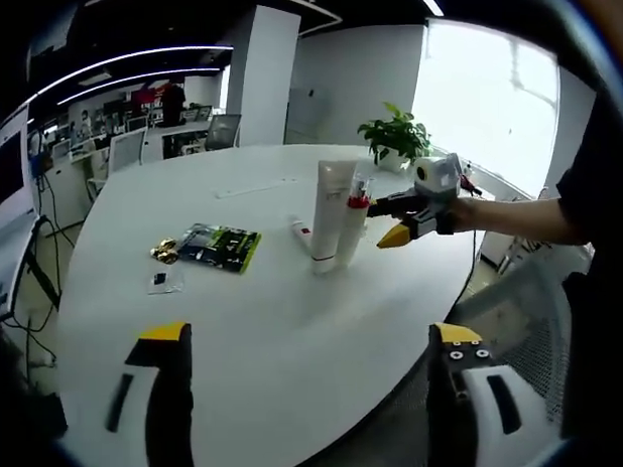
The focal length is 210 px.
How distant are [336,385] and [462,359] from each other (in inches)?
7.36

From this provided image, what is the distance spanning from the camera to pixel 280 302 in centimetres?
29.3

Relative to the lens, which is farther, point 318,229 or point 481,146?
point 481,146

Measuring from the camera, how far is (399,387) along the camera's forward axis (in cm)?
19.7

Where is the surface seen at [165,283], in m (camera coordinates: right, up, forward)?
(-0.234, -0.081, 0.277)

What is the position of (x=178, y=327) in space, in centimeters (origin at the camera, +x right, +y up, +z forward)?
(-6.9, -4.9, 8.7)

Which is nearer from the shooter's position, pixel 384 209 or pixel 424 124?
pixel 384 209

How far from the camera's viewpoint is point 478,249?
492mm

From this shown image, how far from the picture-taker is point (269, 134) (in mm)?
2822

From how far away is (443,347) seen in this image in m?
0.07

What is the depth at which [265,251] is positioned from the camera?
1.257 feet

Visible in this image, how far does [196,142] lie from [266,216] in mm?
2097

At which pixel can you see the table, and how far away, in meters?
[267,323], 0.261 meters

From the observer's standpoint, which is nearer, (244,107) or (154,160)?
(154,160)

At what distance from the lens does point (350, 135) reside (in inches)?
110.77

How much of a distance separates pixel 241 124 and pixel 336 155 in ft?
6.50

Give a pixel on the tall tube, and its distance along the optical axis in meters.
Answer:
[330, 215], 0.293 meters

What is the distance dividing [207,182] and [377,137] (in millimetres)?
834

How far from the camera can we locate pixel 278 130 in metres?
2.88
